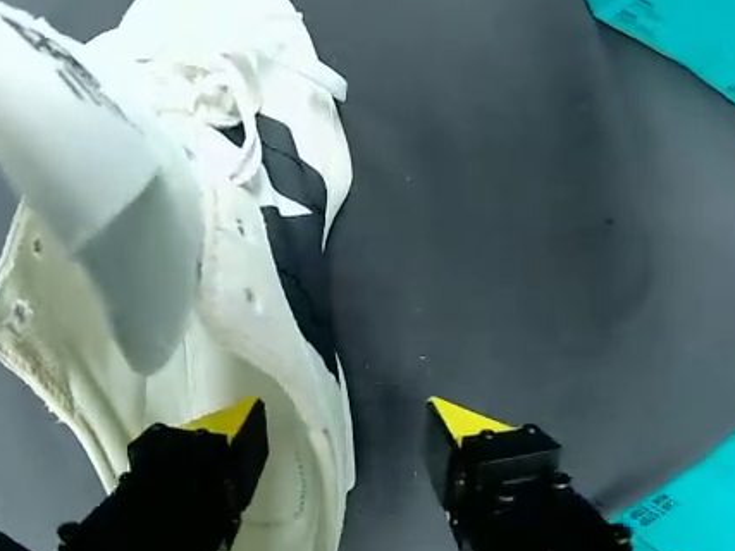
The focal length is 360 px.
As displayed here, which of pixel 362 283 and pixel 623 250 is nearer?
pixel 362 283

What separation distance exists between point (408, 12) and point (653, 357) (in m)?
0.283

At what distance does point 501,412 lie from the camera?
180 mm

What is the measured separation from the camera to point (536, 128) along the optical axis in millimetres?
184

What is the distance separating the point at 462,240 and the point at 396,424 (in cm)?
9.9

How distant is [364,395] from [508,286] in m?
0.093

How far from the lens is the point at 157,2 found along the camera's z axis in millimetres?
145

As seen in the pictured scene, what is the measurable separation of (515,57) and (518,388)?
0.647 feet

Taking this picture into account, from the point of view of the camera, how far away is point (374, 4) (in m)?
0.171

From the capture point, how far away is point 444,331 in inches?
6.94

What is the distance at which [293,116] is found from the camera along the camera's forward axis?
15.5 centimetres

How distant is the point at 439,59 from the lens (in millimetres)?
176

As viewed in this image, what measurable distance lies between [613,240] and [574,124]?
0.077m

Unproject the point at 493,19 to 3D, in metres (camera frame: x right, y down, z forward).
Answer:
(0.084, -0.164, 0.181)

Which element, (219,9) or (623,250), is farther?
(623,250)

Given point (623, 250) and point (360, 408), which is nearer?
point (360, 408)

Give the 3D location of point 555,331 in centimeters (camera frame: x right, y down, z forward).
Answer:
(10.7, 3.2, 18.4)

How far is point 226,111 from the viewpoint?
14.0 cm

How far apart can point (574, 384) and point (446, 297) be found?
0.339ft

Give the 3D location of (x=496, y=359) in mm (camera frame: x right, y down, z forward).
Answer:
(69, 44, 180)

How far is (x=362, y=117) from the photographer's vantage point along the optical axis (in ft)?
0.560
